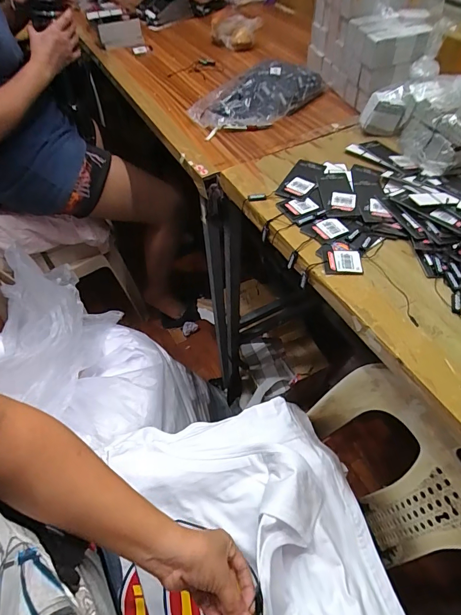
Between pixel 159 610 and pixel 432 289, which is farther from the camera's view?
pixel 159 610

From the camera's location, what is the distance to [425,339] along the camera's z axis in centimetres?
42.8

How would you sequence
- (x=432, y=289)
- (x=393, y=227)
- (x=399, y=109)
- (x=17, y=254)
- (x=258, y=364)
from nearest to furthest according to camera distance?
1. (x=432, y=289)
2. (x=393, y=227)
3. (x=399, y=109)
4. (x=17, y=254)
5. (x=258, y=364)

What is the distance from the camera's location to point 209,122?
2.502 ft

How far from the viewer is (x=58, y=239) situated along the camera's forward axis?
1061 mm

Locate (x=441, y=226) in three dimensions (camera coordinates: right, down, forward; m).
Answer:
(0.287, -0.111, 0.509)

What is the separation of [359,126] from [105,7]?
93.1 centimetres

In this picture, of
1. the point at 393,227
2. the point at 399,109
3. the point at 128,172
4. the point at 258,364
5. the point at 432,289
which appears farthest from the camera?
the point at 258,364

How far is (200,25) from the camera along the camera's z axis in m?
1.109

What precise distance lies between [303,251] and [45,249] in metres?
0.860

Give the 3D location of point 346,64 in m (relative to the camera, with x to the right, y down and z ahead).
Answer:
(0.233, -0.485, 0.748)

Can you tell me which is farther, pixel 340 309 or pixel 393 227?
pixel 393 227

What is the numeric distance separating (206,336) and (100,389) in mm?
659

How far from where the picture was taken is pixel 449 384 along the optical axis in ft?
1.293

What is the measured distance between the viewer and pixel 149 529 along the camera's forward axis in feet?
1.089

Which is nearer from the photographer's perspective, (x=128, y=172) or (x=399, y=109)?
(x=399, y=109)

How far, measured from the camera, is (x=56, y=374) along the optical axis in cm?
80.8

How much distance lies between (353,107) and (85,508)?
32.02 inches

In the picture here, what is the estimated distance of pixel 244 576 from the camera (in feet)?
1.255

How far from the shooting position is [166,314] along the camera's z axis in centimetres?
146.2

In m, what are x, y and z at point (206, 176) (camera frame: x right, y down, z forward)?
(-0.042, -0.230, 0.655)

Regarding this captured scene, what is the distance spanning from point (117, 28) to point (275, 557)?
4.085 feet

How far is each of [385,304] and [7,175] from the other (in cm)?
87.1
